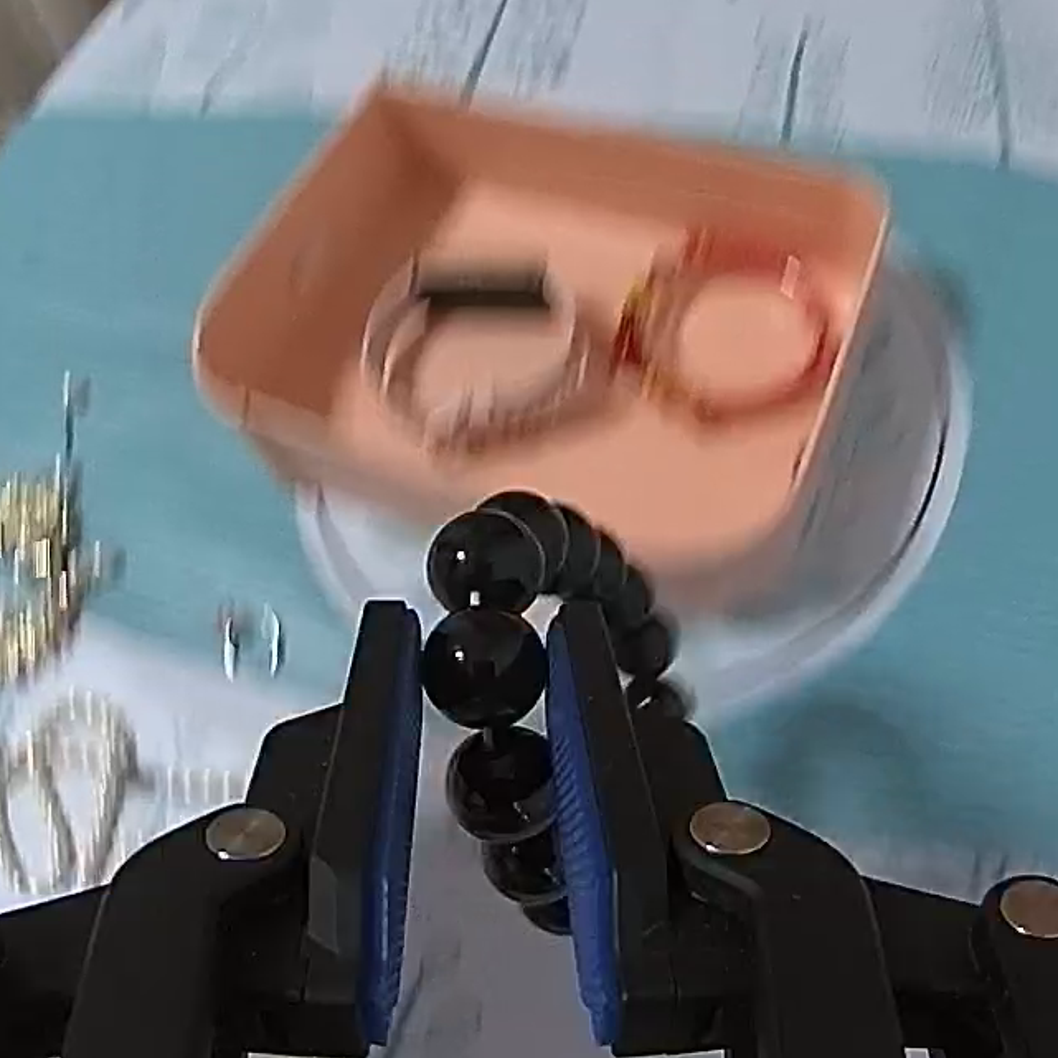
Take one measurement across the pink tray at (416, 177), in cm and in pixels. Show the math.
Real size ≈ 18.3 cm
Edges: (253, 235), (832, 408)
Size in pixels = sqrt((832 - 253)^2 + (408 - 235)^2) = 604 px
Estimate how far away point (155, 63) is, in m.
0.475
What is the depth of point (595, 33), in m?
0.405
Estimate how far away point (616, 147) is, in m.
0.314
